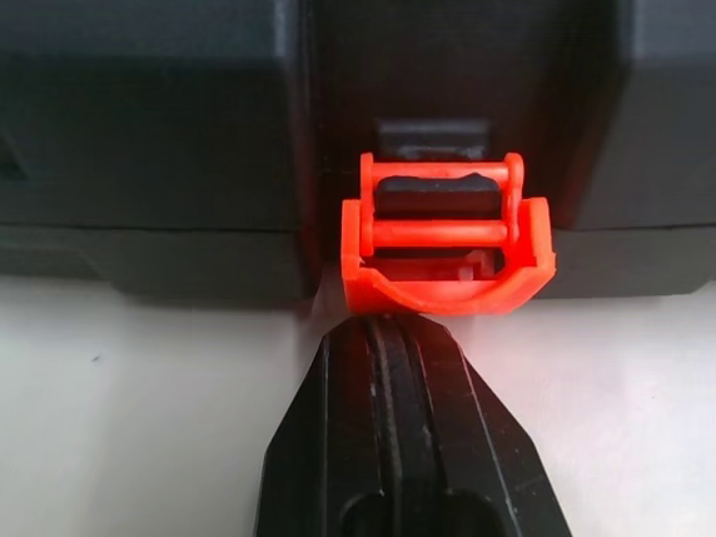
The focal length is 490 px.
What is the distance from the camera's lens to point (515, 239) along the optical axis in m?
0.067

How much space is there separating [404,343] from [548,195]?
32 millimetres

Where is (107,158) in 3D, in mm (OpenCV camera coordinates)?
(-31, -14, 60)

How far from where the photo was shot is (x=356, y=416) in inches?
2.37

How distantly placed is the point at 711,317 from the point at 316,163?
3.44 inches

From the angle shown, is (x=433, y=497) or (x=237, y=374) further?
(x=237, y=374)

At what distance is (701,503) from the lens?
0.086 meters

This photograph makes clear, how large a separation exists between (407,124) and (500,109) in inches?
0.52

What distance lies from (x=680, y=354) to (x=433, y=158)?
0.224ft

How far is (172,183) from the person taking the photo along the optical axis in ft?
0.208

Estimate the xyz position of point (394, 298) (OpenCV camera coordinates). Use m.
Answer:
(0.005, 0.004, 0.069)

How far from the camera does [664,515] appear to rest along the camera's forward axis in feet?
0.279

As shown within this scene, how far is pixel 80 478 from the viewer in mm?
87

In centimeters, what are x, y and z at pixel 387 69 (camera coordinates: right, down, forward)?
(0.4, -2.6, 6.5)

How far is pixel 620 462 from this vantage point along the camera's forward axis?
0.089 metres

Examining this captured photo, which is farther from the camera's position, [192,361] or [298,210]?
[192,361]

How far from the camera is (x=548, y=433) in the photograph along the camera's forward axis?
0.298 feet

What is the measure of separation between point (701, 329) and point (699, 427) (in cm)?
2.0

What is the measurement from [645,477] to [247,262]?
8.1 cm

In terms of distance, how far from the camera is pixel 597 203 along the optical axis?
0.071 m

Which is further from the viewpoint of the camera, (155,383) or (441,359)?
(155,383)
